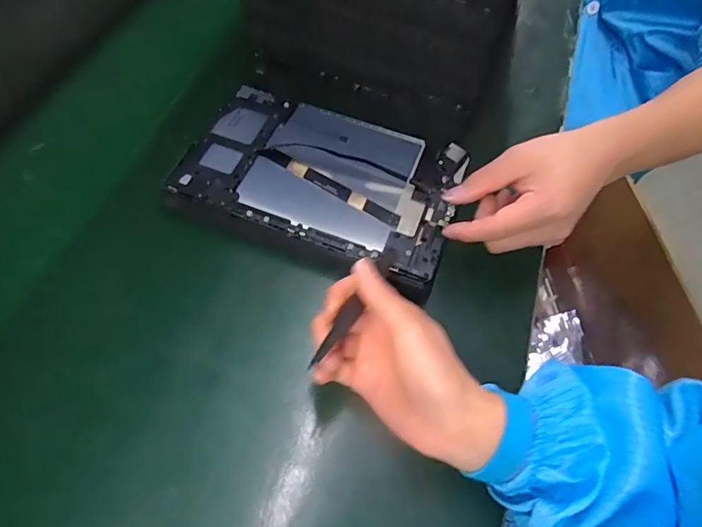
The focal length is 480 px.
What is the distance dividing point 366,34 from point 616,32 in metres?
0.551

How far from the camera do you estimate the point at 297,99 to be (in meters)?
0.515

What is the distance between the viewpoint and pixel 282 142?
1.456 feet

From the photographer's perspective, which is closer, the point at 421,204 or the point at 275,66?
the point at 421,204

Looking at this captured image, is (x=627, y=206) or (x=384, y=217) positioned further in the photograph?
(x=627, y=206)

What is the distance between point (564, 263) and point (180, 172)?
69.7 centimetres

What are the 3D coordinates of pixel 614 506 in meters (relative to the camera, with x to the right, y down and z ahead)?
(0.142, 0.131, 0.261)

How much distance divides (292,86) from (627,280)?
544 millimetres

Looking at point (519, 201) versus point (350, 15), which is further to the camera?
point (350, 15)

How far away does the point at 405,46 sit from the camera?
42.6 cm

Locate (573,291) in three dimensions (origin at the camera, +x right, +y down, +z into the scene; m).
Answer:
(0.393, 0.049, 0.854)

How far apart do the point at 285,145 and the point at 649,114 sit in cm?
30.1

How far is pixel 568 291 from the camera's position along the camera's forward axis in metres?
0.859

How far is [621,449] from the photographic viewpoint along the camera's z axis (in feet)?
0.889

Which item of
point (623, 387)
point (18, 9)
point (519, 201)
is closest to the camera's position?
point (623, 387)

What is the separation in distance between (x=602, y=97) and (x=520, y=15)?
10.05 inches

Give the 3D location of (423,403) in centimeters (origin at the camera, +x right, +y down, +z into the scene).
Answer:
(4.3, 8.2, 28.4)

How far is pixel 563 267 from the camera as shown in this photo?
865mm

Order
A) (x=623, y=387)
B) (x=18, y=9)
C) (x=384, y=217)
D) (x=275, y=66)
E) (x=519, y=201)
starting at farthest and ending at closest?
(x=18, y=9)
(x=275, y=66)
(x=384, y=217)
(x=519, y=201)
(x=623, y=387)

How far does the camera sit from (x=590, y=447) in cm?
27.6

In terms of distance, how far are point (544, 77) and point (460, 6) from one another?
21.7cm

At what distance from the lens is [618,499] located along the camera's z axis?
0.261m
